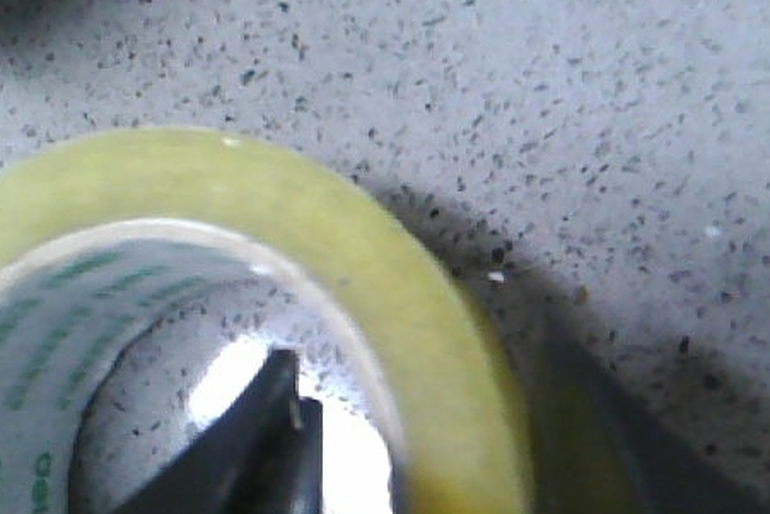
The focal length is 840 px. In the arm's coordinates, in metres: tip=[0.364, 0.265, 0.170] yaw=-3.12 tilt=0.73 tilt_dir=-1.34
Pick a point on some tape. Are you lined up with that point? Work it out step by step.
Tape: pixel (455, 350)
Where the gripper would land, going straight down: (427, 405)
Gap right in the picture ≈ 0.004 m
Gap up in the picture ≈ 0.007 m
Picture right, in the arm's axes = (cos(yaw), sin(yaw)) = (cos(-3.12), sin(-3.12)) = (-1.000, -0.022)
Picture up, in the arm's axes = (-sin(yaw), cos(yaw)) = (0.022, -1.000)
Move = gap right * picture right + gap up * picture up = 0.004 * (-1.000, -0.022) + 0.007 * (0.022, -1.000) = (-0.004, -0.007) m
Target = tip + move = (0.364, 0.265) + (-0.004, -0.007) = (0.360, 0.258) m
Distance to move = sqrt((-0.004)^2 + (-0.007)^2) = 0.008 m
Lined up (within 0.02 m)? 0.008 < 0.02, so yes
